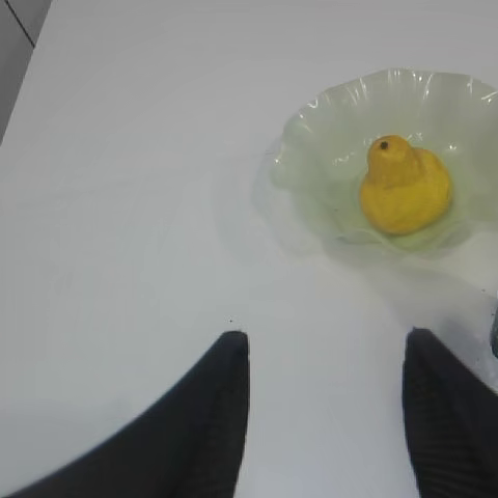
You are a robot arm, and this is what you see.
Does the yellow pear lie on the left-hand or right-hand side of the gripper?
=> right
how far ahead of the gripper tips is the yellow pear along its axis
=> 27.6 centimeters
